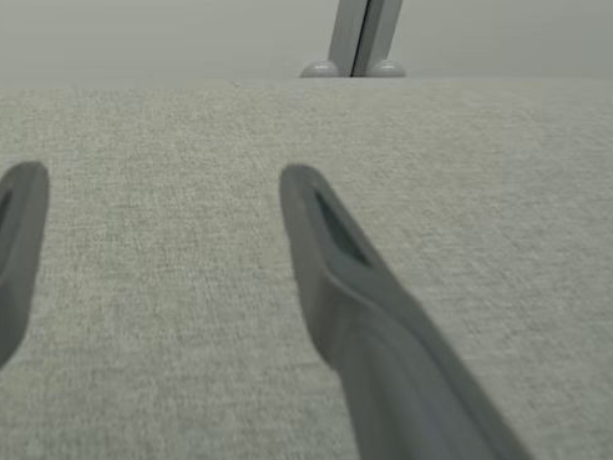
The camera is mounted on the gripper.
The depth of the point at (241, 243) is 19.0 cm.
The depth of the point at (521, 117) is 29.6 cm.
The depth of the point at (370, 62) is 64.5 cm.
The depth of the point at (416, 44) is 64.2 cm.
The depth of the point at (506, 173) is 24.8 cm.
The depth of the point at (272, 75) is 61.3 cm.
